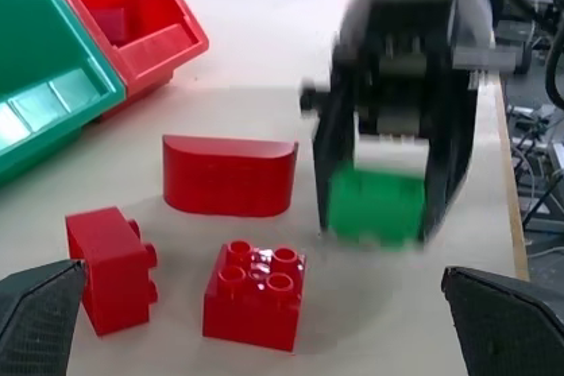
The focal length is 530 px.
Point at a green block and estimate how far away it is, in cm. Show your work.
Position in the image: (374, 205)
Edges: (329, 200), (421, 214)
Size in the image = sqrt((421 - 329)^2 + (214 - 200)^2) = 93 px
Physical size ≈ 3.4 cm
Distance from the camera = focal length * physical size / size in the image = 530 * 3.4 / 93 = 19.4 cm
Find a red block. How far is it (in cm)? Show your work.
Position in the image: (119, 293)
Edges: (101, 209), (132, 326)
Size in the image = sqrt((132 - 101)^2 + (326 - 209)^2) = 121 px
Physical size ≈ 4.3 cm
Distance from the camera = focal length * physical size / size in the image = 530 * 4.3 / 121 = 18.8 cm
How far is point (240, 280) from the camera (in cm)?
17.5
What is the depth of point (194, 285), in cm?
20.8
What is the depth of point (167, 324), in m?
0.189
